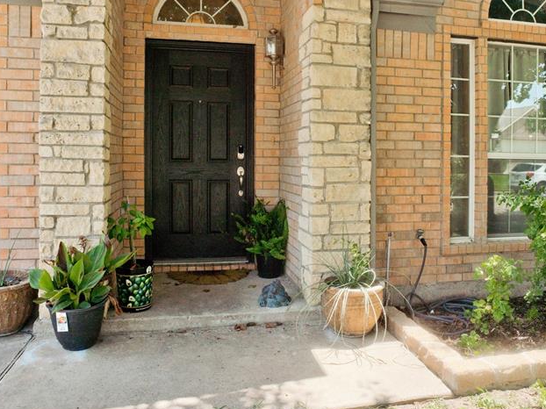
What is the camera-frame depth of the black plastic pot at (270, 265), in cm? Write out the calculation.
Edges: (255, 266), (285, 266)
Physical size across the view ~ 29.8 cm
Size in the image = 285 - 255 = 30 px
Focal length ~ 490 px
Distance = focal length * physical size / size in the image = 490 * 29.8 / 30 = 486.7 cm
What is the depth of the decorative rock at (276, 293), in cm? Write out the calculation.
Edges: (258, 299), (291, 299)
Physical size across the view ~ 29.0 cm
Size in the image = 291 - 258 = 33 px
Distance = focal length * physical size / size in the image = 490 * 29.0 / 33 = 430.6 cm
